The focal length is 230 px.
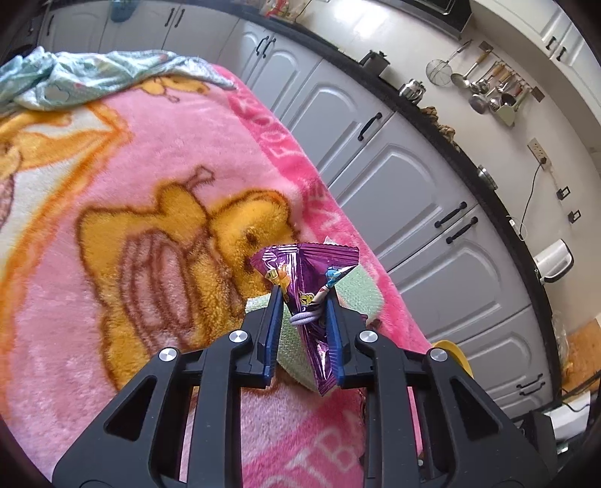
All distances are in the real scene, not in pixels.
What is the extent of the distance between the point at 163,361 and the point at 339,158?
0.86 metres

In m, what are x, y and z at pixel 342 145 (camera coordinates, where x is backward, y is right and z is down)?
(-0.801, 0.154, -0.346)

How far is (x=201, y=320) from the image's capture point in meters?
0.14

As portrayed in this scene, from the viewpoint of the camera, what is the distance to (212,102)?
0.31 m

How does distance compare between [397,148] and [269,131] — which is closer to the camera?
[269,131]

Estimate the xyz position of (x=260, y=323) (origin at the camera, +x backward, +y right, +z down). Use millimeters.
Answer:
(-91, -17, 36)

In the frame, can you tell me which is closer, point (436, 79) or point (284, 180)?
point (284, 180)

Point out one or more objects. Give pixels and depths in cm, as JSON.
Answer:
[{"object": "purple wrapper", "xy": [308, 278], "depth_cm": 11.0}]

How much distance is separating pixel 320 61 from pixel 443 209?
740 mm

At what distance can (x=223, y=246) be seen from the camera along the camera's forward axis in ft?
0.58

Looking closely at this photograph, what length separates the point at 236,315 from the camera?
15.5 cm

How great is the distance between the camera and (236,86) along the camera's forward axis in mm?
382

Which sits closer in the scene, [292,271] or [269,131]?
[292,271]

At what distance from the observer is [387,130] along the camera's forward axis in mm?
671

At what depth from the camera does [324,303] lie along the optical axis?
0.347 ft

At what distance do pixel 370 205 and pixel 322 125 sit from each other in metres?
0.37

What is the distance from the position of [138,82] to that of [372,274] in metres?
0.46

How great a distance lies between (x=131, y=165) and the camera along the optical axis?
0.547 ft
